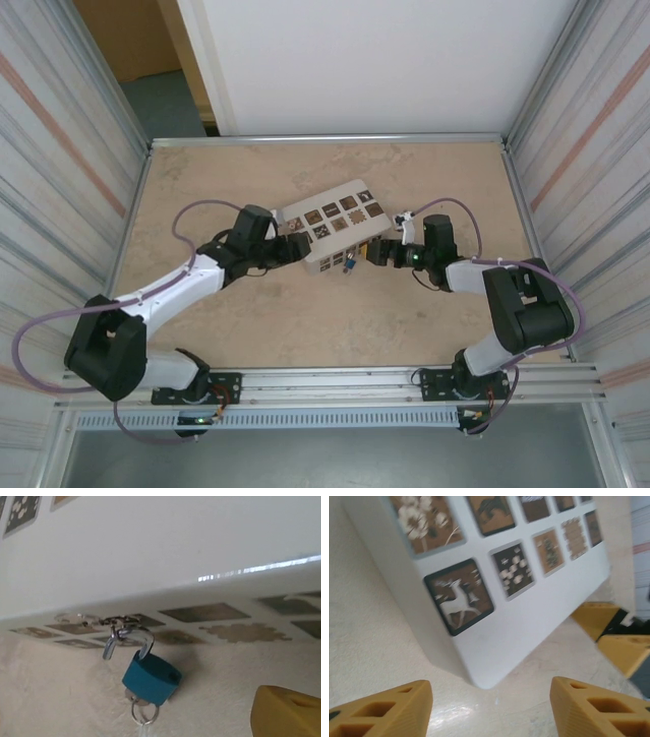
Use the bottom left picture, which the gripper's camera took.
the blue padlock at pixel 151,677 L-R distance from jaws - 0.5 inches to the right
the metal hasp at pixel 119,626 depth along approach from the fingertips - 1.8 inches
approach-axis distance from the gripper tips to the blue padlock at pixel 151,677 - 2.0 inches
